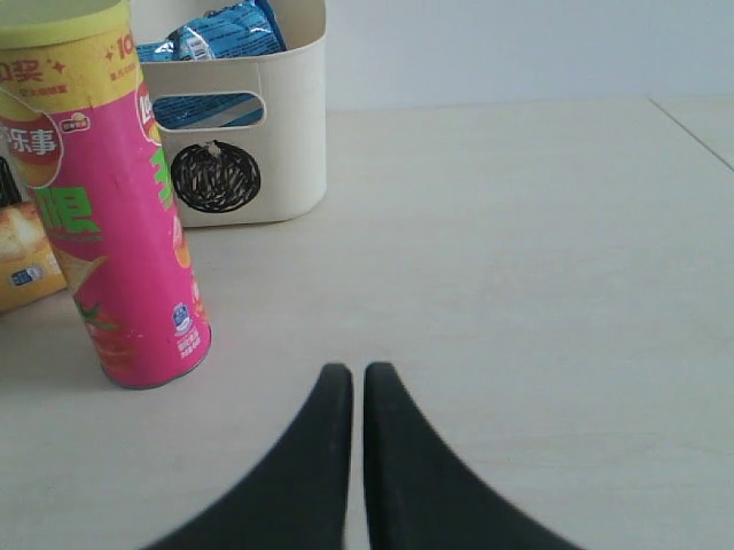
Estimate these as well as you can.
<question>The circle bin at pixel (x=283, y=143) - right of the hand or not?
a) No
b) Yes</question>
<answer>a</answer>
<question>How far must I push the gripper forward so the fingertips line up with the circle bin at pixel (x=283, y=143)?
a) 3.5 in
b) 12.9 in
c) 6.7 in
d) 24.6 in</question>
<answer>b</answer>
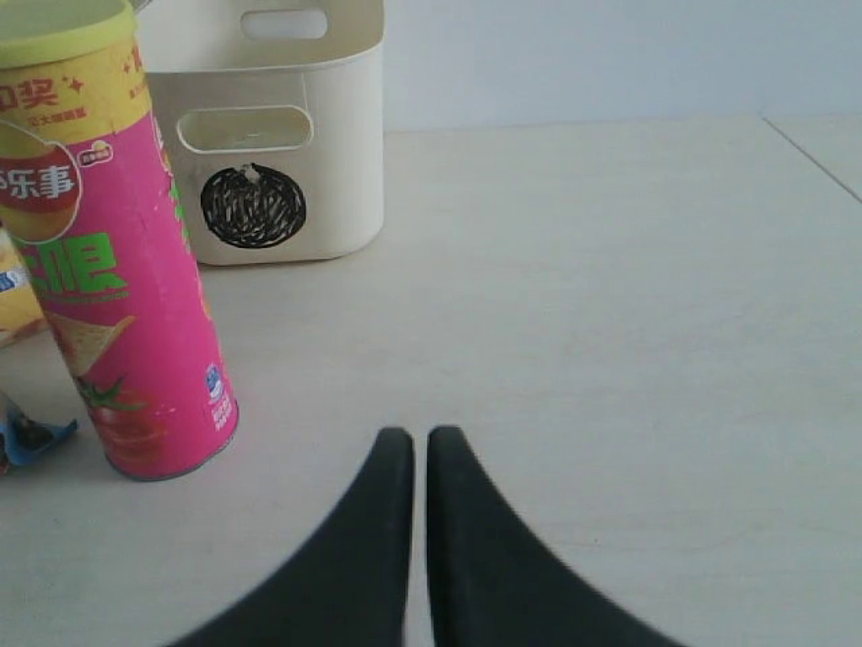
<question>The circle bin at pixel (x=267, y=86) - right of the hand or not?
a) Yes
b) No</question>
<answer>b</answer>
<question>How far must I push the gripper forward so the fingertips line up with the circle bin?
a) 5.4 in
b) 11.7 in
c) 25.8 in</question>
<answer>b</answer>
